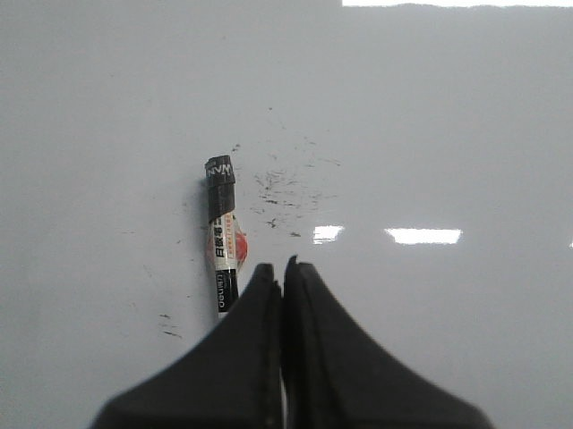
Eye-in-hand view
Roughly how far is the black marker at (222, 236) from the spot at pixel (87, 125) in the actual scene? Measure in cm. Just the number. 14.2
I need to know: is the black marker at (222, 236) over 70 cm from the camera? No.
quick q: the spot at pixel (304, 52) farther from cam than the spot at pixel (271, 363)? Yes.
Tell me the distance from the viewpoint to the board at (448, 134). Measure in cm. Just the number. 34.6
Give an estimate of the distance between the board at (448, 134) and the spot at pixel (344, 285). Measure in cm. Just the number. 14.3
